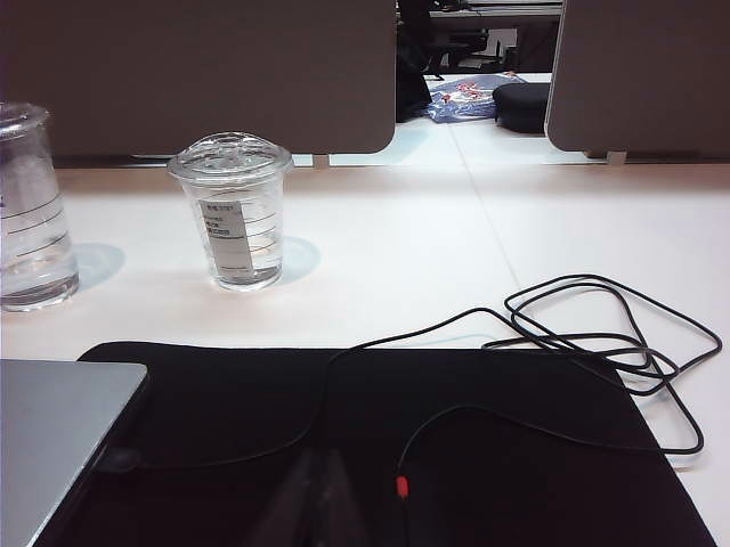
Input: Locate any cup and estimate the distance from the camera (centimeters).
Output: (x=29, y=218), 39.0cm
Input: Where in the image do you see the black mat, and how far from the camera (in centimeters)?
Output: (x=456, y=457), 27.9cm
